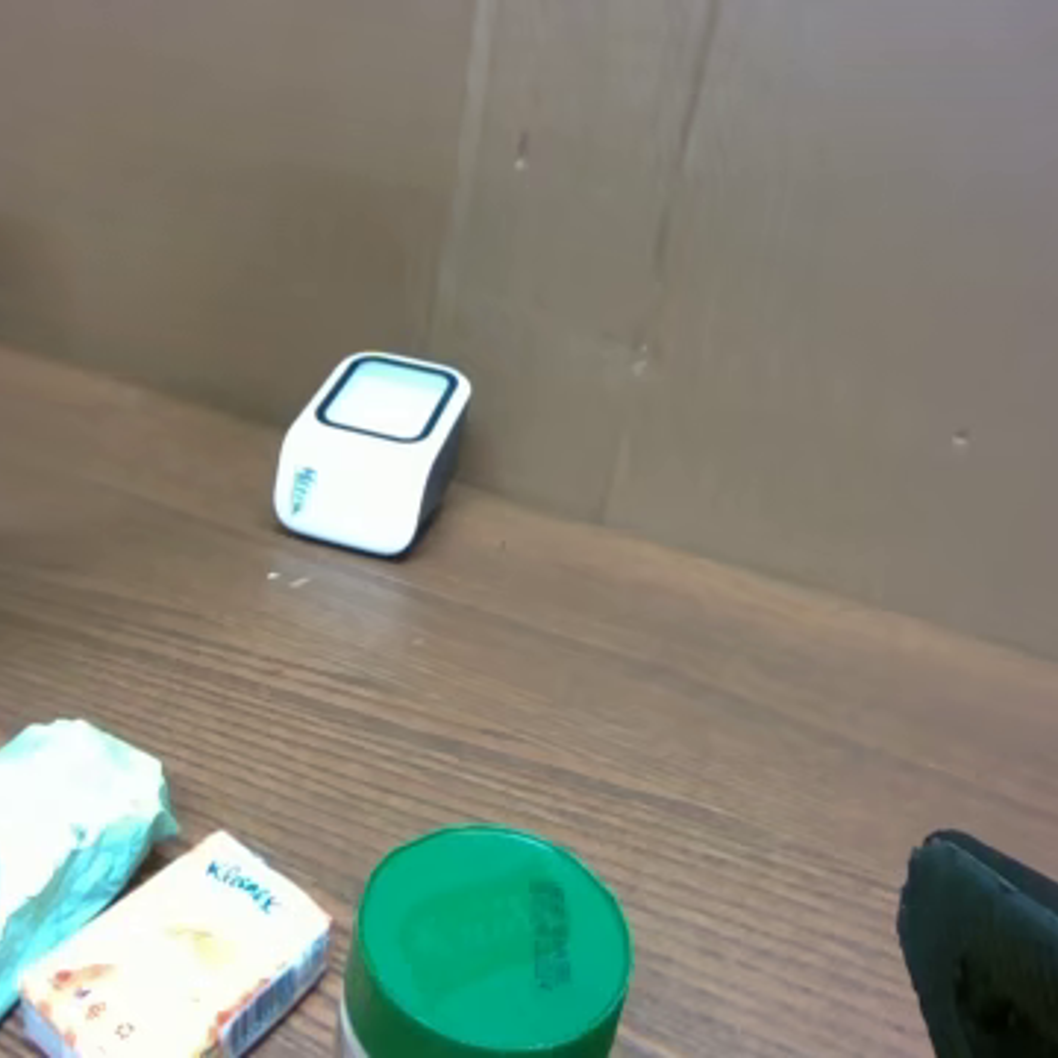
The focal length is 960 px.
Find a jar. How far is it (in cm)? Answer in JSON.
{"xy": [489, 956], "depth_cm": 21.4}
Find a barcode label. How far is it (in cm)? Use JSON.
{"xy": [277, 994], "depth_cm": 27.6}
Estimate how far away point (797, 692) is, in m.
0.491
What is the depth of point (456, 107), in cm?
60.6
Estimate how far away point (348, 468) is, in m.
0.544
